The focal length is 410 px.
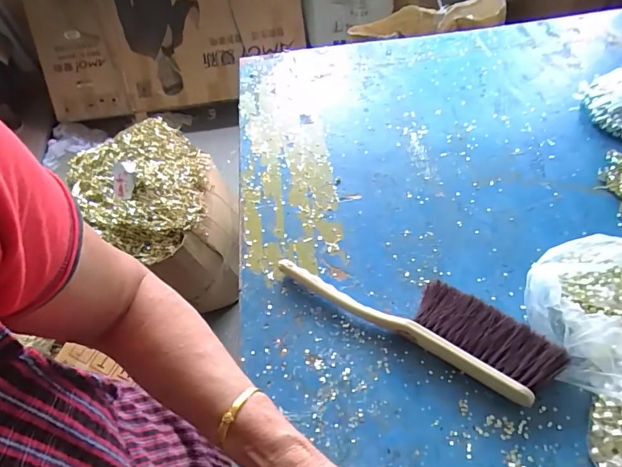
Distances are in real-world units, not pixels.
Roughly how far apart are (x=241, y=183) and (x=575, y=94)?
0.682m

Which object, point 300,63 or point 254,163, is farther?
point 300,63

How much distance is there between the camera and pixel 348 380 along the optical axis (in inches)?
21.96

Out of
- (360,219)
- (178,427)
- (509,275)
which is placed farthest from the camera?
(360,219)

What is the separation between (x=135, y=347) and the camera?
1.141ft

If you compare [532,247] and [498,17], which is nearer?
[532,247]

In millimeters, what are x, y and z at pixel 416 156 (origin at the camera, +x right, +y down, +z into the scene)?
(199, -145, 776)

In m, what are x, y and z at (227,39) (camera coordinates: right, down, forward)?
(-0.460, -1.066, 2.266)

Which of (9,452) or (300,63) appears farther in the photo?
(300,63)

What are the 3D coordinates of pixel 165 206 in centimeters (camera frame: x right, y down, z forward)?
(-40.6, -7.6, 115.4)

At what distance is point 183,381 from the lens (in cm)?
33.8

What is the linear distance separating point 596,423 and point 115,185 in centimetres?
120.7

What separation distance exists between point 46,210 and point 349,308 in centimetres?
43.0

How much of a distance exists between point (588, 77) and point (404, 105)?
0.399 meters

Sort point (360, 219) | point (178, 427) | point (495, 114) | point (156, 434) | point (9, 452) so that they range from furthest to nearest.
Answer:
point (495, 114), point (360, 219), point (178, 427), point (156, 434), point (9, 452)

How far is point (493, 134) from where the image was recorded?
77.9 cm

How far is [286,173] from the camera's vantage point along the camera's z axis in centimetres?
80.0

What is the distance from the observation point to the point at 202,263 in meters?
1.220

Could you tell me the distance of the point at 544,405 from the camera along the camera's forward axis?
51.4cm

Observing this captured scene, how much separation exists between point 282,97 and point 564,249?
67.0 centimetres

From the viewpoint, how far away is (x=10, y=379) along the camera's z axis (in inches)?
7.10

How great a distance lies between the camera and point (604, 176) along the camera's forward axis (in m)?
0.692

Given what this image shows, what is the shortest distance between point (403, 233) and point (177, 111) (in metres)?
1.955
